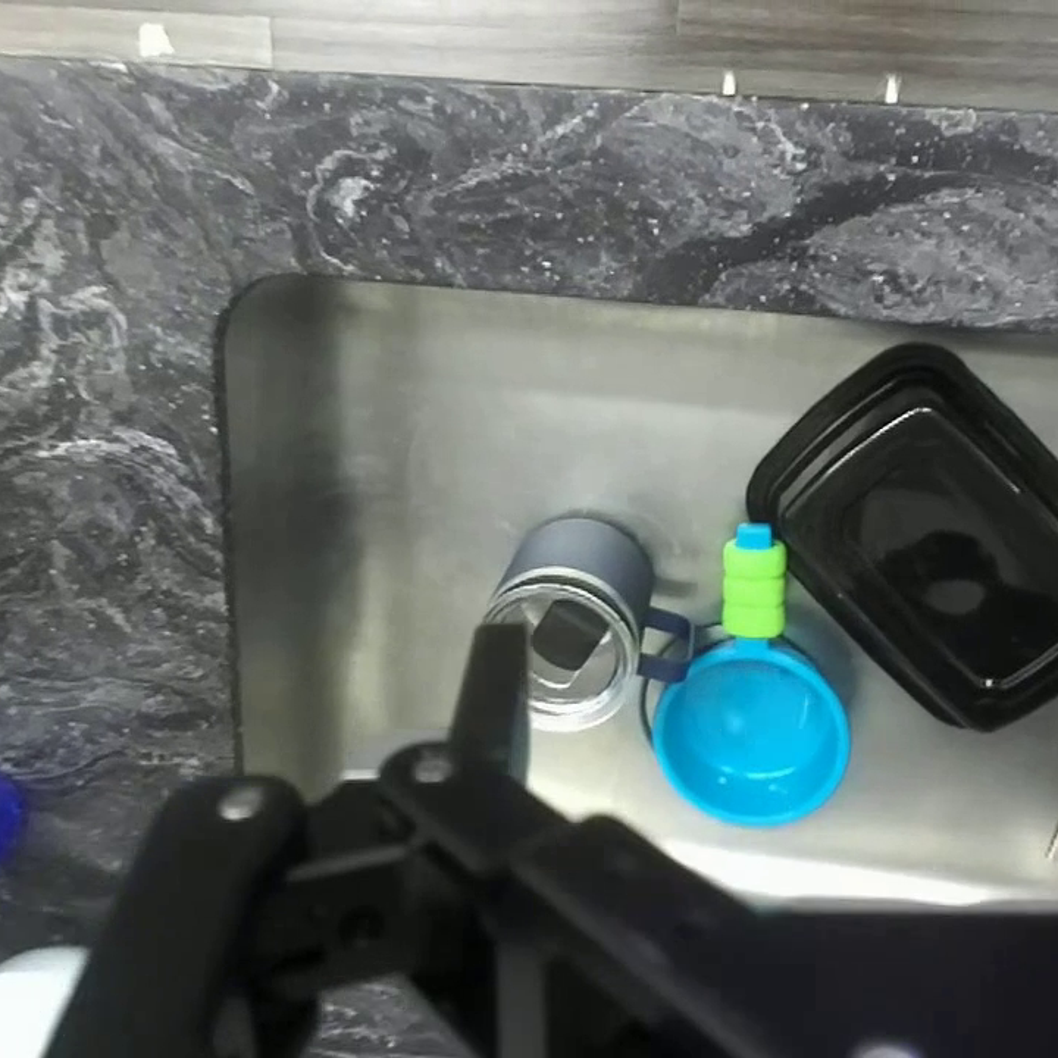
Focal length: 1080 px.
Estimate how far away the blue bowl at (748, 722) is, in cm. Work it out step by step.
Actual span ≈ 11.5 cm
Opposite edges: (689, 671), (821, 803)
Apparent span = √((821 − 689)² + (803 − 671)²) = 187 px
Distance = focal length × actual span / apparent span = 1080 × 11.5 / 187 = 66.4 cm
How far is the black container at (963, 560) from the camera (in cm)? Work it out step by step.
Actual span ≈ 14.8 cm
Opposite edges: (848, 633), (1047, 451)
Apparent span = √((1047 − 848)² + (633 − 451)²) = 270 px
Distance = focal length × actual span / apparent span = 1080 × 14.8 / 270 = 59.2 cm
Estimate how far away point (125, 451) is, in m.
0.553
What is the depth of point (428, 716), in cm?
72.2
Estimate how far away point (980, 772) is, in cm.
69.4
